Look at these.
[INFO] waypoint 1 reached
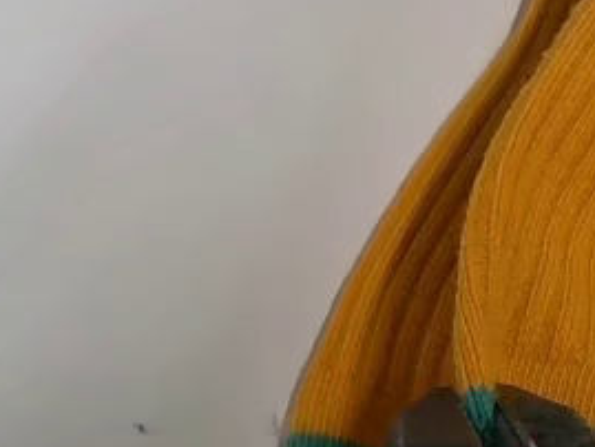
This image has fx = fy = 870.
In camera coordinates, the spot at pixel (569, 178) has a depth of 4.7 inches.
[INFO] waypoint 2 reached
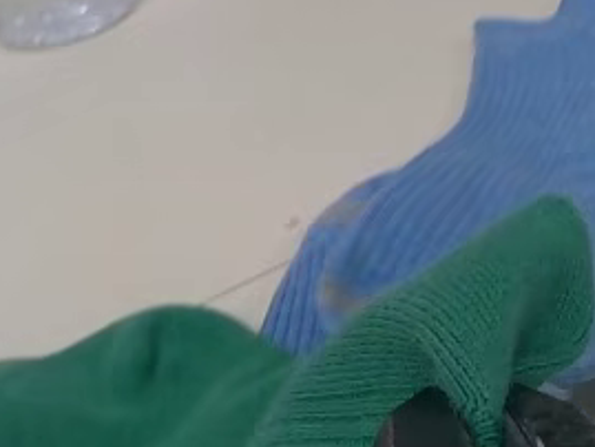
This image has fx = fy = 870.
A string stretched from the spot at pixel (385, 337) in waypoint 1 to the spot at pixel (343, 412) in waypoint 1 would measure 0.5 inches.
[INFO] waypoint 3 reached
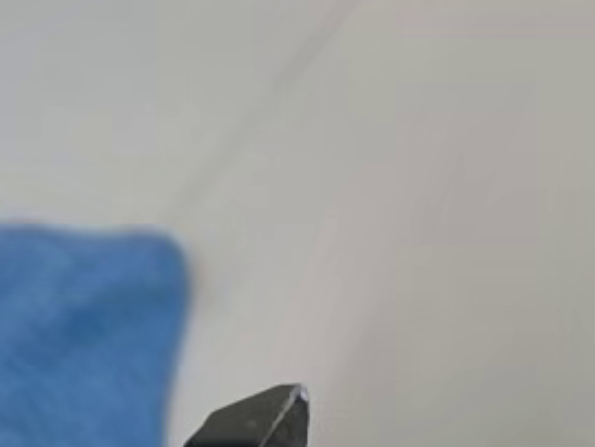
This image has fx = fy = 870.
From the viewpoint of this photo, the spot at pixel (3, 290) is 8.1 inches away.
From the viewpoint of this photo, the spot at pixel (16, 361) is 7.5 inches away.
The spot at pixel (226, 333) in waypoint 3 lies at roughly 7.6 inches from the camera.
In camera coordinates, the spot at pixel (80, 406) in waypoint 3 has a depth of 7.1 inches.
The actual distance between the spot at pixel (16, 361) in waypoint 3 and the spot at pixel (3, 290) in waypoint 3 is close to 0.9 inches.
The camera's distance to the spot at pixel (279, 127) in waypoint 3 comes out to 9.7 inches.
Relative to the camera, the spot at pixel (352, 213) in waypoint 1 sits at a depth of 4.9 inches.
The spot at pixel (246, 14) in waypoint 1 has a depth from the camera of 5.8 inches.
